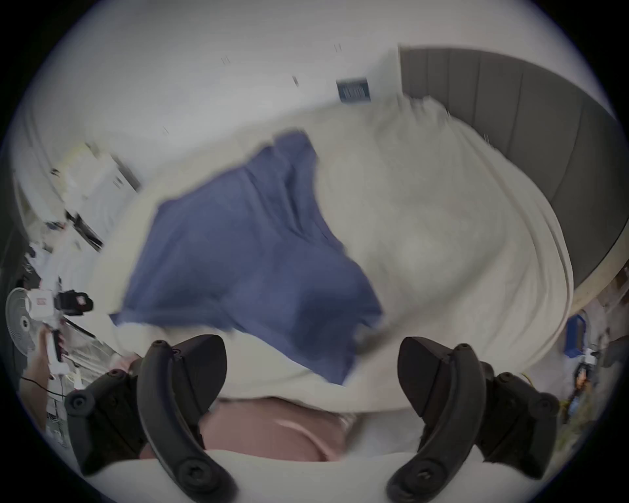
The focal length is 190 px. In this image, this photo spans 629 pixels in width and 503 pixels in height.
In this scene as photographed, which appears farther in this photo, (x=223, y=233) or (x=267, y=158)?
(x=267, y=158)

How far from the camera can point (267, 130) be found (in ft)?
2.404

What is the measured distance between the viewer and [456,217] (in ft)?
0.770

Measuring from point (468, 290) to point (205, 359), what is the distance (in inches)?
10.57

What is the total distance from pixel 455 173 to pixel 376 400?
402mm

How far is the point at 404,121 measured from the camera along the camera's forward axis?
0.438m

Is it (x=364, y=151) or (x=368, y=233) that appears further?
(x=364, y=151)

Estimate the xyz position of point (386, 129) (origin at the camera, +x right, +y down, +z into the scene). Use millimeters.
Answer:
(204, -346, 429)

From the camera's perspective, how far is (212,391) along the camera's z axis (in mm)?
67

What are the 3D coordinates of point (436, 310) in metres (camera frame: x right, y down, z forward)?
(0.144, 0.069, 0.182)

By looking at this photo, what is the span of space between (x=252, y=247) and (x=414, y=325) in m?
0.277

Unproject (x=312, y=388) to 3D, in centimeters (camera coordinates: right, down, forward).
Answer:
(-0.3, 16.0, 17.9)

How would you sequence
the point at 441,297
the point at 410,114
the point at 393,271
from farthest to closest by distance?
the point at 410,114 > the point at 393,271 > the point at 441,297

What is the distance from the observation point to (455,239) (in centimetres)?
21.9

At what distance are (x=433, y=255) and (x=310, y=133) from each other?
0.551 metres

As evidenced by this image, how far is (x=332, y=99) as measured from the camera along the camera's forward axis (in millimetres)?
836

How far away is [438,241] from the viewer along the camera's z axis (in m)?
0.227

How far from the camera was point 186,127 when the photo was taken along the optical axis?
2.849 ft

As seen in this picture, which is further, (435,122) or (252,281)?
(435,122)

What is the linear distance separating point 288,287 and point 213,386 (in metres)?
0.188

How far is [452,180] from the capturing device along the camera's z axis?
0.272m

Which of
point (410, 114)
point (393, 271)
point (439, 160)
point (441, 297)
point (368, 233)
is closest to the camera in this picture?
point (441, 297)

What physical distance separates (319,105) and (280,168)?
829 millimetres
